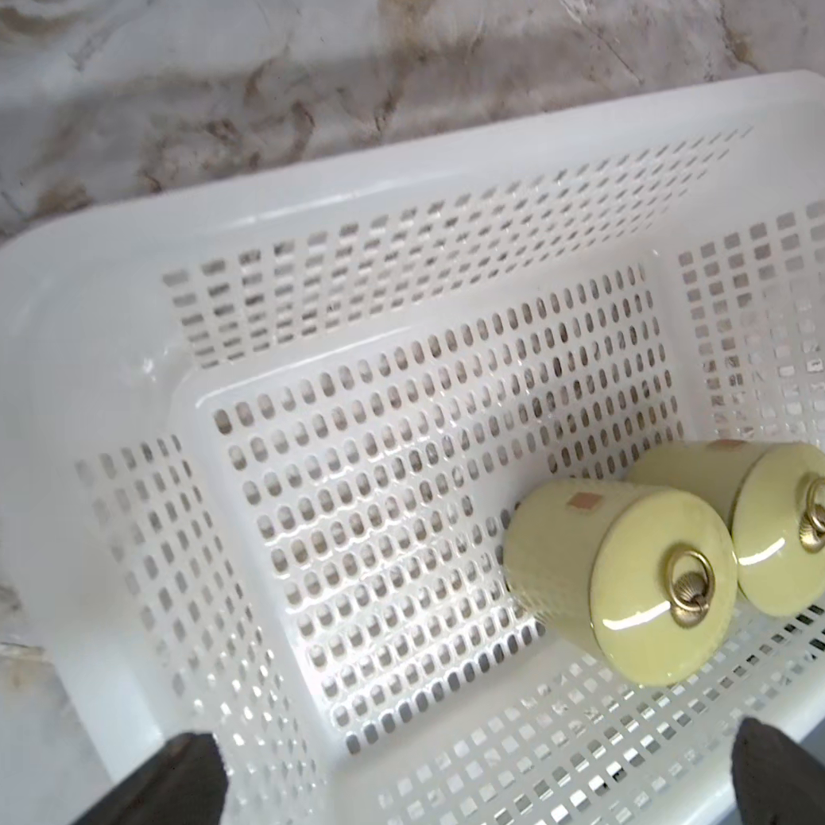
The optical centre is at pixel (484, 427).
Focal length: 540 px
What is the position of the lid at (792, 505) relative to the gripper's fingertip point, as x, y, z in meters with camera axes x right, y down, z forward? 0.147, -0.027, 0.156
